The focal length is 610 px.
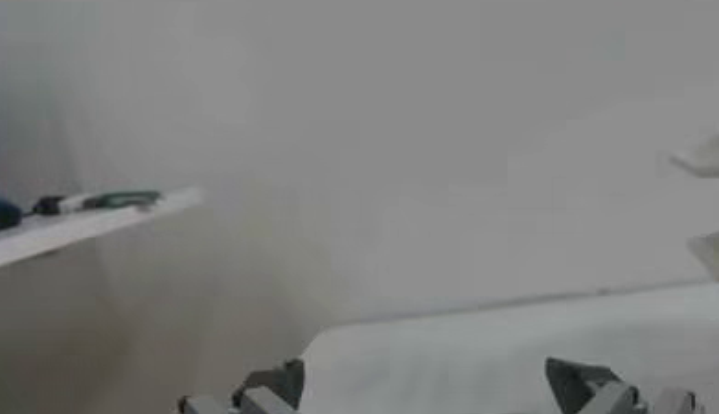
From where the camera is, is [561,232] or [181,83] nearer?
[561,232]

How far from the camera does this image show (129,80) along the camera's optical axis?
2.672 ft

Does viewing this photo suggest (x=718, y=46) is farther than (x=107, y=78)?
No

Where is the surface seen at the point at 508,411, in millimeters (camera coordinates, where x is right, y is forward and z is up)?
(122, 479, -166)

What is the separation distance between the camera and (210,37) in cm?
77.8

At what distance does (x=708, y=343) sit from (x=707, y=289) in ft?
0.488

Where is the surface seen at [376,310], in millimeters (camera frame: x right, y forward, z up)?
(23, 781, -134)

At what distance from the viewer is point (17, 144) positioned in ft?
2.848

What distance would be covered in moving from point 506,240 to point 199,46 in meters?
0.455

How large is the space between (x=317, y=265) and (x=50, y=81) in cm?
43.9

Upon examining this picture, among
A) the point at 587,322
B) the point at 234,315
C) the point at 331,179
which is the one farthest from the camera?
the point at 234,315

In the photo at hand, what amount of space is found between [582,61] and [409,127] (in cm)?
21.2

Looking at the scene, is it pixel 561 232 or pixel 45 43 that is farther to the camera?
pixel 45 43

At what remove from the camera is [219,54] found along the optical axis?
779mm

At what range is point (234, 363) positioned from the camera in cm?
84.2

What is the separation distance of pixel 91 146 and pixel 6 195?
0.157 metres

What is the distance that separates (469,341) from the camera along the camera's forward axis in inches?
25.39

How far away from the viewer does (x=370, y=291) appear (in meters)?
0.779

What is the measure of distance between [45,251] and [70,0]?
0.476 m

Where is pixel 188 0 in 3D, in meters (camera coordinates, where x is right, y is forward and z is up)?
(-0.213, 0.778, 0.257)

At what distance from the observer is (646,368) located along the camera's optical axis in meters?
0.502

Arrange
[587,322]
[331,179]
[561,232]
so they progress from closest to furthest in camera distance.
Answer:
1. [587,322]
2. [561,232]
3. [331,179]

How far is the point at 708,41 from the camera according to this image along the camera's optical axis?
2.105 feet
